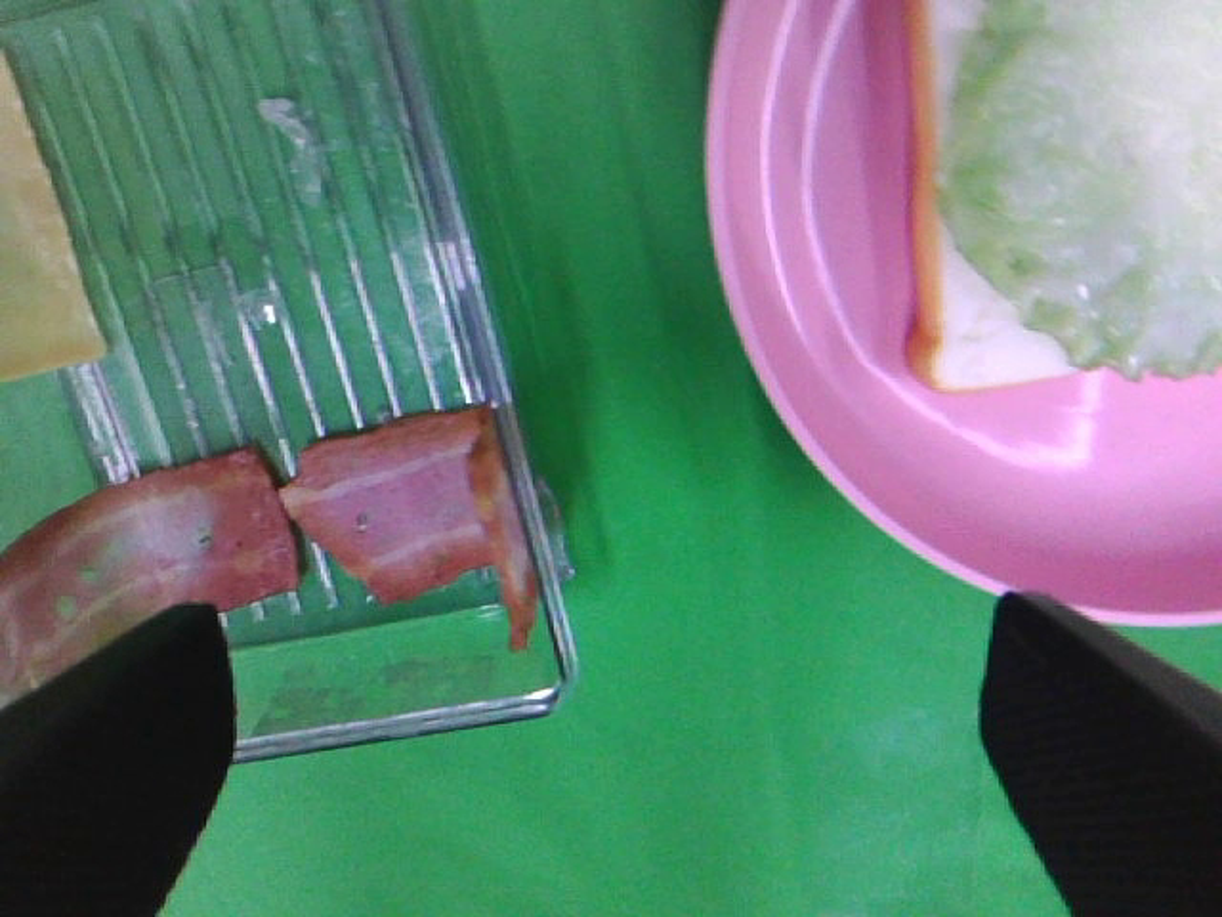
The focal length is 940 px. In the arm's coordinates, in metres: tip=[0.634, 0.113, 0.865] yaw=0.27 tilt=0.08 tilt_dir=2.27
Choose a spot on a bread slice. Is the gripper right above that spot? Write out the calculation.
Bread slice: at (969, 339)
Where the gripper would land: (616, 393)
Offset right in the picture ≈ 0.081 m
Offset up in the picture ≈ 0.022 m
Picture right, in the arm's axes = (cos(yaw), sin(yaw)) = (cos(0.27), sin(0.27)) = (0.964, 0.267)
Picture up, in the arm's axes = (-sin(yaw), cos(yaw)) = (-0.267, 0.964)
Move = offset right * picture right + offset up * picture up = 0.081 * (0.964, 0.267) + 0.022 * (-0.267, 0.964) = (0.072, 0.043) m
Goal = tip + move = (0.634, 0.113) + (0.072, 0.043) = (0.706, 0.156) m
Length of the move = sqrt(0.072^2 + 0.043^2) = 0.084 m
Lined up (within 0.02 m)? 0.084 >= 0.02, so no
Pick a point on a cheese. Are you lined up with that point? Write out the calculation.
Cheese: at (48, 329)
Where the gripper would land: (616, 393)
Offset right in the picture ≈ -0.144 m
Offset up in the picture ≈ 0.014 m
Picture right, in the arm's axes = (cos(yaw), sin(yaw)) = (cos(0.27), sin(0.27)) = (0.964, 0.267)
Picture up, in the arm's axes = (-sin(yaw), cos(yaw)) = (-0.267, 0.964)
Move = offset right * picture right + offset up * picture up = -0.144 * (0.964, 0.267) + 0.014 * (-0.267, 0.964) = (-0.143, -0.025) m
Goal = tip + move = (0.634, 0.113) + (-0.143, -0.025) = (0.491, 0.088) m
Length of the move = sqrt((-0.143)^2 + (-0.025)^2) = 0.145 m
Lined up (within 0.02 m)? 0.145 >= 0.02, so no
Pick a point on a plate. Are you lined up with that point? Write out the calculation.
Plate: at (1072, 488)
Where the gripper would land: (616, 393)
Offset right in the picture ≈ 0.116 m
Offset up in the picture ≈ -0.018 m
Picture right, in the arm's axes = (cos(yaw), sin(yaw)) = (cos(0.27), sin(0.27)) = (0.964, 0.267)
Picture up, in the arm's axes = (-sin(yaw), cos(yaw)) = (-0.267, 0.964)
Move = offset right * picture right + offset up * picture up = 0.116 * (0.964, 0.267) + (-0.018) * (-0.267, 0.964) = (0.117, 0.014) m
Goal = tip + move = (0.634, 0.113) + (0.117, 0.014) = (0.751, 0.127) m
Length of the move = sqrt(0.117^2 + 0.014^2) = 0.118 m
Lined up (within 0.02 m)? 0.118 >= 0.02, so no
